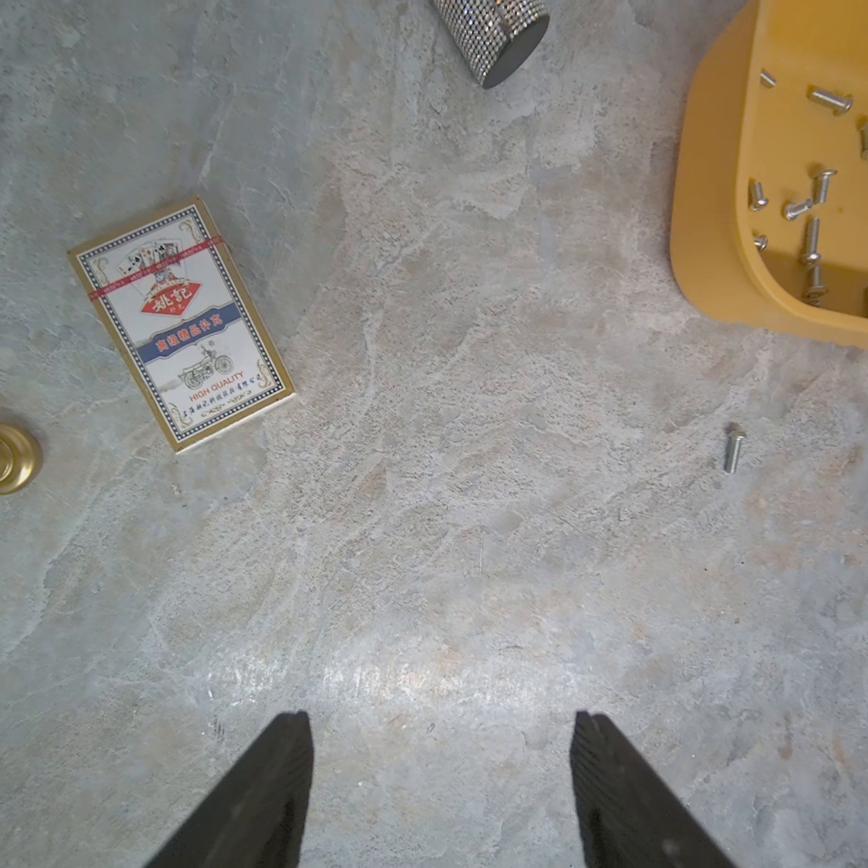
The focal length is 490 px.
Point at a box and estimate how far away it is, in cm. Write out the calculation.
Location: (158, 273)
Opposite edges: (120, 354), (245, 289)
Apparent size = sqrt((245 - 120)^2 + (354 - 289)^2) = 141 px
True size: about 5.6 cm
Distance = focal length * true size / apparent size = 490 * 5.6 / 141 = 19.5 cm
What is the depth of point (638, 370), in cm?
26.8
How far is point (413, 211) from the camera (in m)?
0.238
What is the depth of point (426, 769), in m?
0.259
